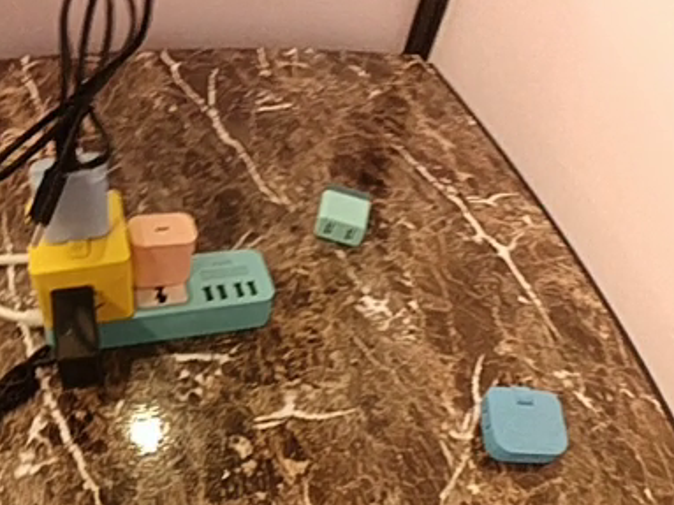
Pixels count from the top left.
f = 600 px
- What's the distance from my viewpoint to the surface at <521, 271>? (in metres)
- Depth: 0.547 metres.
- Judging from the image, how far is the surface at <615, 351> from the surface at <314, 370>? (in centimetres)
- Roughly 28.9 centimetres.
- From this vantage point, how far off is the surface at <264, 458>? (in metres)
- It's roughly 0.362 metres from the lens.
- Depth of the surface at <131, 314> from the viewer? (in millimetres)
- It's roughly 365 millimetres from the lens.
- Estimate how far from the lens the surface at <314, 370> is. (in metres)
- 0.416 metres from the camera.
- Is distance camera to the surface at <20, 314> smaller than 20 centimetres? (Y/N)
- N.
